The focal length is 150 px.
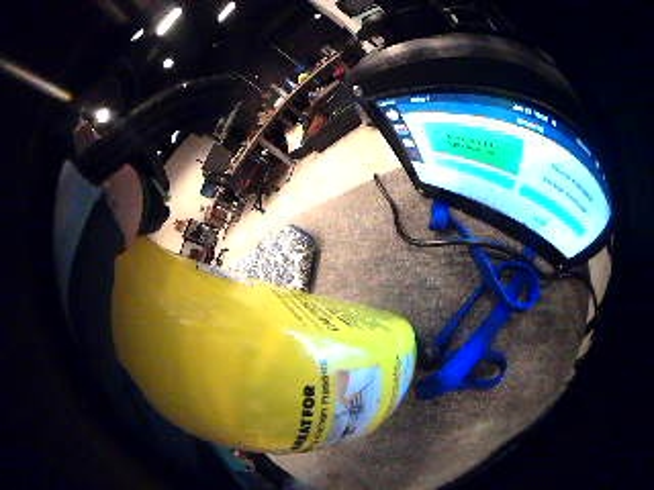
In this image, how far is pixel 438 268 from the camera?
0.090 metres

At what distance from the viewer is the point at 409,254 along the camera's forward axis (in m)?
0.107

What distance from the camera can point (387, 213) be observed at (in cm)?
13.2

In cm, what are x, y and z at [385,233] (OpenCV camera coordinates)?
(4.5, -0.2, 12.6)

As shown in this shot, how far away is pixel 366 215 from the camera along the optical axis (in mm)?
146

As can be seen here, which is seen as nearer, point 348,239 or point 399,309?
point 399,309

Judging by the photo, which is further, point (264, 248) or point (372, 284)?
point (264, 248)

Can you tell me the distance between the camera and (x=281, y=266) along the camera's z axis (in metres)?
0.158

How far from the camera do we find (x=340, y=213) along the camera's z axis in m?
0.169

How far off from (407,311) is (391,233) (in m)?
0.062

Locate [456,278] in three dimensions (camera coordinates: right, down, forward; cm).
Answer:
(7.8, 2.7, 7.7)

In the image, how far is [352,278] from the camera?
0.423ft

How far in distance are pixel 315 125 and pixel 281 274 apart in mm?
1488

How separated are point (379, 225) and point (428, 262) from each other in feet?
0.173

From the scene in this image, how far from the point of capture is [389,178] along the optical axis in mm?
147

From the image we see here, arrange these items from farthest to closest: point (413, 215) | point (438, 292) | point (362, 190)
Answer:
point (362, 190) → point (413, 215) → point (438, 292)

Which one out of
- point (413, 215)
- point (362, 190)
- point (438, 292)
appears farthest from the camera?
point (362, 190)

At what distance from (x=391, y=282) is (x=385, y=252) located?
0.025 m

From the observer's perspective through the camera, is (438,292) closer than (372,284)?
Yes

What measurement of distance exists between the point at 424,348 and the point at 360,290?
0.063 metres

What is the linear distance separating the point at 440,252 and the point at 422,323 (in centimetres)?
5.0

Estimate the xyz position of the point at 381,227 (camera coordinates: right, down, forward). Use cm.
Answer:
(4.3, -0.7, 13.1)

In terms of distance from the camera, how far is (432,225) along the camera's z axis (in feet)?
0.307
